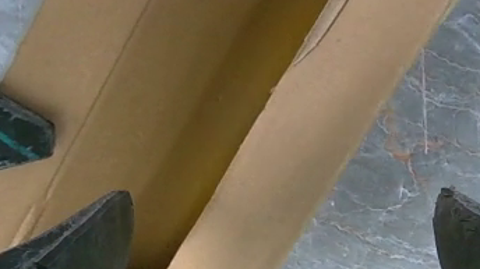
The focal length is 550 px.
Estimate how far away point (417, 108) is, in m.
0.288
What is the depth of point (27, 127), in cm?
15.9
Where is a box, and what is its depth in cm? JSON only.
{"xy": [216, 46], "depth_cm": 20.4}
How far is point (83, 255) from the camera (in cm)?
11.0
